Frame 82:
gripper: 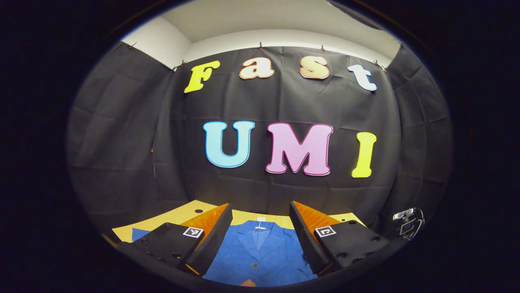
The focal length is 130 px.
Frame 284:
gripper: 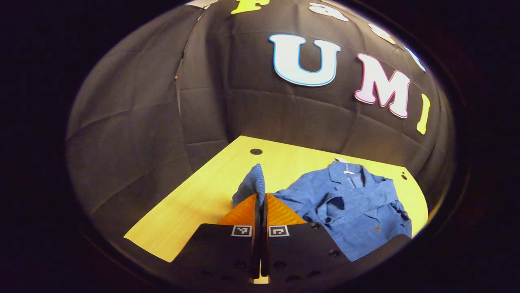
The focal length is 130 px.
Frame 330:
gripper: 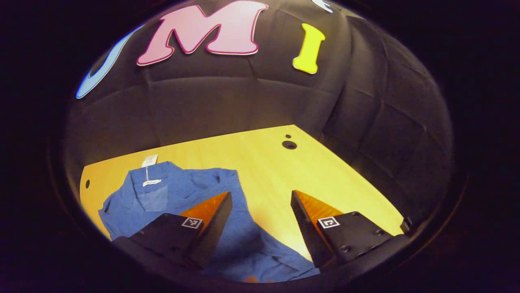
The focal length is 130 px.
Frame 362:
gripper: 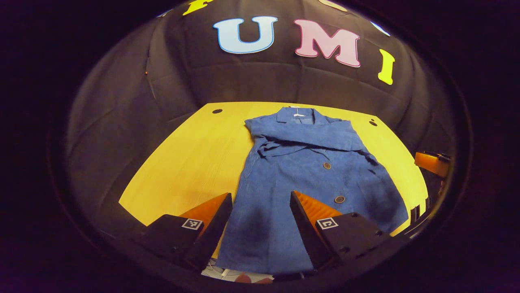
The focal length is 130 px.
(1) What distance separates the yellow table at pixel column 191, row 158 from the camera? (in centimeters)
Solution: 35.8 cm
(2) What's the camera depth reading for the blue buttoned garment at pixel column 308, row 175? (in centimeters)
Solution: 27.3 cm
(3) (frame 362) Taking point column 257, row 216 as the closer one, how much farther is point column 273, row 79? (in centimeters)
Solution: 39.4 cm
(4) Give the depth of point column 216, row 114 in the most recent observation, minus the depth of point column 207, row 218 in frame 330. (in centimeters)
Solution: 53.9 cm
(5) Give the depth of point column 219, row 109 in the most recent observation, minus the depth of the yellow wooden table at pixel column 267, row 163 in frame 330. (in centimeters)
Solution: 30.9 cm
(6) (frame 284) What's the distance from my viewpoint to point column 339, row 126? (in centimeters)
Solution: 53.9 cm
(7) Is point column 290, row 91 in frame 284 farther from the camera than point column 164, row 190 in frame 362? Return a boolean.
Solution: true
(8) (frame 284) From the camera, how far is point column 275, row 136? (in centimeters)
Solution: 68.8 cm
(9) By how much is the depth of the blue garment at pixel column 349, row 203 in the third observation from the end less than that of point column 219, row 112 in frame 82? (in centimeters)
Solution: 54.3 cm
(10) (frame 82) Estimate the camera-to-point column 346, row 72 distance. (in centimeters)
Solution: 59.1 cm
